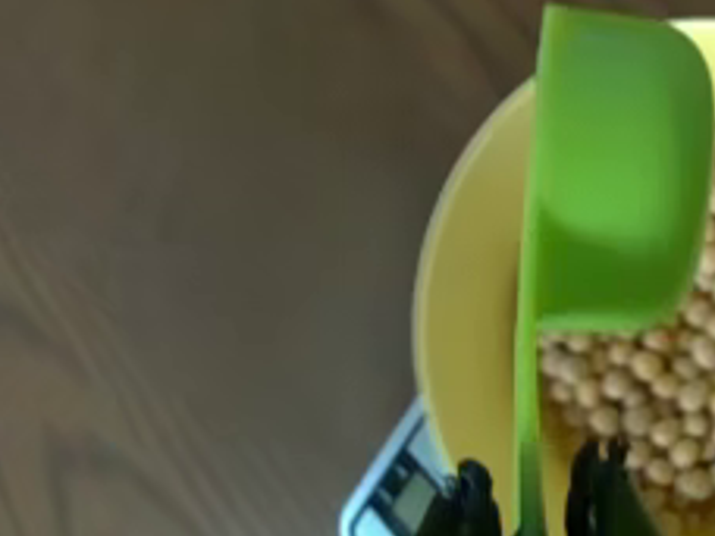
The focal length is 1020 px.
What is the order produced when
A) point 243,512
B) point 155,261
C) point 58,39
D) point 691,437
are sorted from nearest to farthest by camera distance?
point 691,437 < point 243,512 < point 155,261 < point 58,39

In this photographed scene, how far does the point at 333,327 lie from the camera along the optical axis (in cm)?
34.0

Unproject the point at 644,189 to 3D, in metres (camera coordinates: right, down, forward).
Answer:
(0.034, -0.009, 0.117)

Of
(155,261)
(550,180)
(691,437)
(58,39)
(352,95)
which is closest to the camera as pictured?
(550,180)

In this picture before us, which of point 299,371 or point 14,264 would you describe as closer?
point 299,371

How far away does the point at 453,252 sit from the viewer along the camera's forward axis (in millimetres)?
223

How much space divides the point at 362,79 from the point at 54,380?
0.18 m

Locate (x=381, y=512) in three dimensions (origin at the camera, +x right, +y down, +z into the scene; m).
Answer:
(0.008, 0.071, 0.307)

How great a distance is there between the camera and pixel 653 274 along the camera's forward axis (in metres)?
0.12

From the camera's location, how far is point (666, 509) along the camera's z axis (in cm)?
22.1

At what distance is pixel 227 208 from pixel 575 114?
261 millimetres

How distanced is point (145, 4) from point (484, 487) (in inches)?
13.36

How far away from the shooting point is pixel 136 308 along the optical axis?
15.60 inches

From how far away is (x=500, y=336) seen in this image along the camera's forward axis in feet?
0.76

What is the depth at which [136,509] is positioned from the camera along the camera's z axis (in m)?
0.39

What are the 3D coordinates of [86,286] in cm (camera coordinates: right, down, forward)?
(-10.2, 0.6, 41.4)

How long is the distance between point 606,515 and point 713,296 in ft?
0.49

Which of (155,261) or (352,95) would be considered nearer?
(352,95)

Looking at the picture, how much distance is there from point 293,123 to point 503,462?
6.59 inches

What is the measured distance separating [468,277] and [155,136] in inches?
7.82

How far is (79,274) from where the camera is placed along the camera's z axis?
1.362ft

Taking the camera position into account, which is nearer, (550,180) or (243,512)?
(550,180)

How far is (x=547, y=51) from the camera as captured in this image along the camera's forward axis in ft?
0.41
